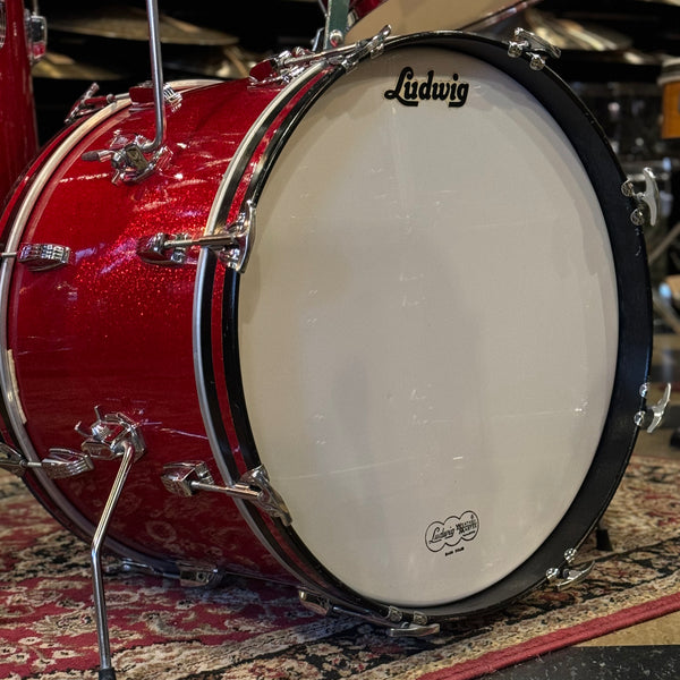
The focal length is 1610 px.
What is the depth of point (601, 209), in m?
1.608
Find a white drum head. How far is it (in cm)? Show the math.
Position in the image: (428, 329)
Opposite edges: (424, 605), (433, 48)
Span in the image = √((433 − 424)² + (605 − 48)²) = 557 px
Real span ≈ 50.2 cm
Depth = focal length × real span ÷ span in the image = 1610 × 50.2 ÷ 557 = 145.1 cm
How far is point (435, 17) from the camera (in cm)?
163.7
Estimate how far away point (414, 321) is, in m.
1.437
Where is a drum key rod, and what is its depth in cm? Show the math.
Position in the image: (98, 563)
Opposite edges: (100, 679), (125, 441)
Span in the image = √((125 − 100)² + (679 − 441)²) = 239 px
Real span ≈ 20.8 cm
Depth = focal length × real span ÷ span in the image = 1610 × 20.8 ÷ 239 = 140.1 cm
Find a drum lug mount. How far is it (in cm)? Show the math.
Position in the image: (372, 617)
Opposite edges: (299, 598), (438, 631)
Span in the image = √((438 − 299)² + (631 − 598)²) = 143 px
Real span ≈ 12.5 cm
Depth = focal length × real span ÷ span in the image = 1610 × 12.5 ÷ 143 = 140.7 cm
